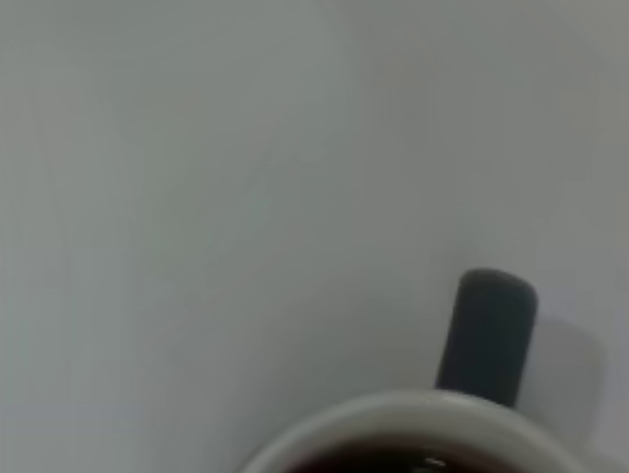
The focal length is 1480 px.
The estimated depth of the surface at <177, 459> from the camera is 351 mm.
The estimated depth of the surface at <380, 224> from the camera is 375 mm.
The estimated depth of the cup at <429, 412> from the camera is 276 mm.
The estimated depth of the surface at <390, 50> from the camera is 395 mm.
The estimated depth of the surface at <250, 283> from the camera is 368 mm.
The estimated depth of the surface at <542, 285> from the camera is 371 mm.
